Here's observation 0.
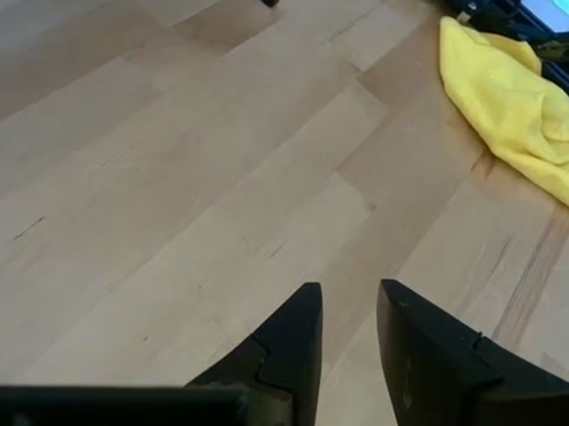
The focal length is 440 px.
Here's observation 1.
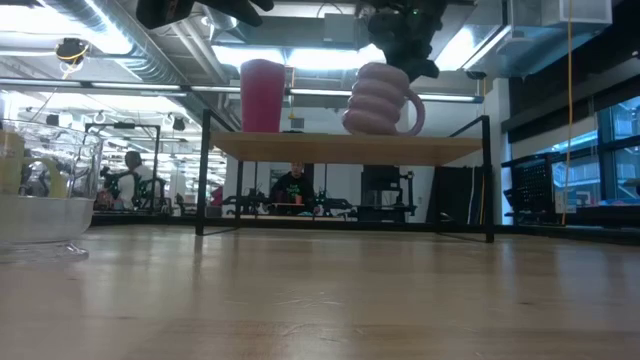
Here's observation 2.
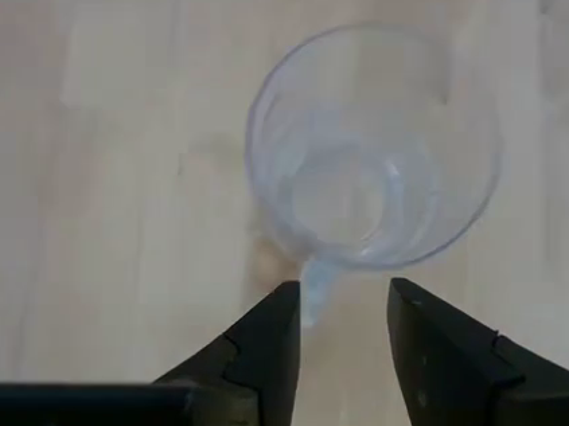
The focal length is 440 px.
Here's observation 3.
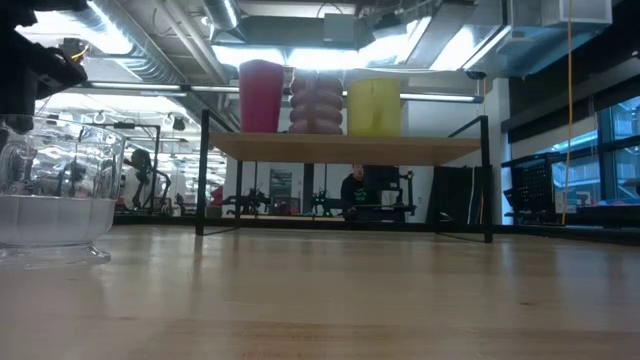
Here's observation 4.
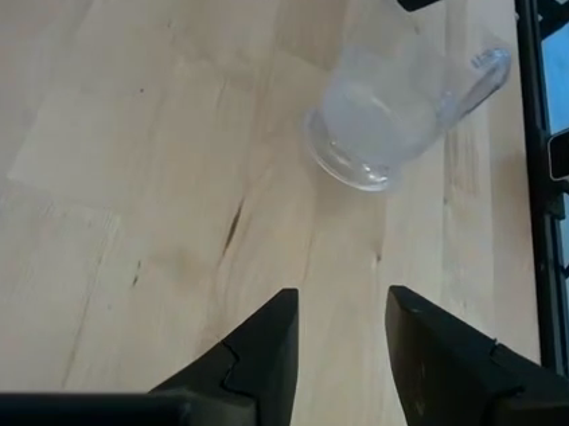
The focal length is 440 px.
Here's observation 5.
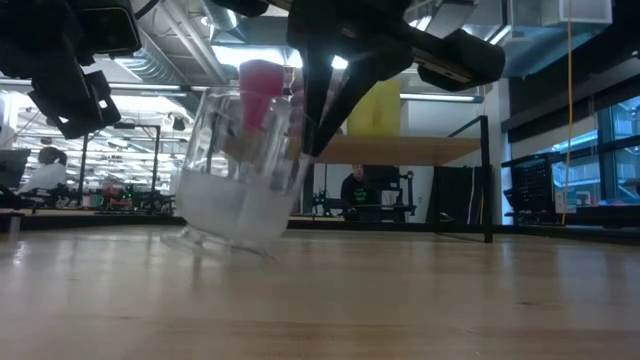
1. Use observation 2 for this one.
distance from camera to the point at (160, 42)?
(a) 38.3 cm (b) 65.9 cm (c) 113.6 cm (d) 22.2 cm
d
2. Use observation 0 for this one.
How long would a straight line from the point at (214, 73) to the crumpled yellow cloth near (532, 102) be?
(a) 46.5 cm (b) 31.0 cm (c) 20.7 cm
b
